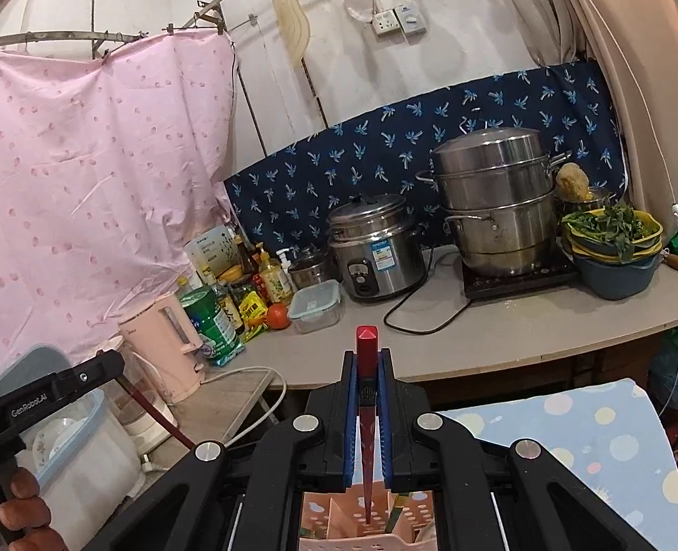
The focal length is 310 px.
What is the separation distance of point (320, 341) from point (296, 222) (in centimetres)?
57.3

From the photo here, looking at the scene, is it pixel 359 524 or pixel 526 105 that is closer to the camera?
pixel 359 524

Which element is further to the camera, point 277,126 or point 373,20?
point 277,126

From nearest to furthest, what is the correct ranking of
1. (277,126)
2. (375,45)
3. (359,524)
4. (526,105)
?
(359,524) < (526,105) < (375,45) < (277,126)

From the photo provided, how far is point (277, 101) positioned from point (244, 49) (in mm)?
312

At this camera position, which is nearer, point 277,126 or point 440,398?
point 440,398

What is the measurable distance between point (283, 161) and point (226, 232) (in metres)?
0.373

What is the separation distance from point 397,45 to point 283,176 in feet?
2.112

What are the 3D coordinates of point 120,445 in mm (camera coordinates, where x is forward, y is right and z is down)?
(401, -398, 293)

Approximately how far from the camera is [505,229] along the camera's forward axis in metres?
0.592

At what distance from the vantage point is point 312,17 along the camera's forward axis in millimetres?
918

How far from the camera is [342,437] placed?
0.075 metres

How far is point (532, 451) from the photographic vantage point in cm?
5.6

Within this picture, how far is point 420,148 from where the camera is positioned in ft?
3.029

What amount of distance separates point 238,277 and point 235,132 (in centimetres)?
62.8

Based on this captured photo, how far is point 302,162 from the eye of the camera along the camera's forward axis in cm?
107.2

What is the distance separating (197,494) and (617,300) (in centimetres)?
74.2

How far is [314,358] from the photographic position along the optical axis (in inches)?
28.70

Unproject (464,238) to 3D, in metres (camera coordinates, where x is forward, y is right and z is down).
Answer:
(0.683, 0.287, -0.086)

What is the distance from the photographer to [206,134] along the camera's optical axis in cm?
105.3

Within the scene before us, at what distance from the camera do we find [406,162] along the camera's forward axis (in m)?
0.960

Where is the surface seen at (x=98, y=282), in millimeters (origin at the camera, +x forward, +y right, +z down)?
(671, -653, 15)

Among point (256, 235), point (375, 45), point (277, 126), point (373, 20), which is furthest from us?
point (256, 235)
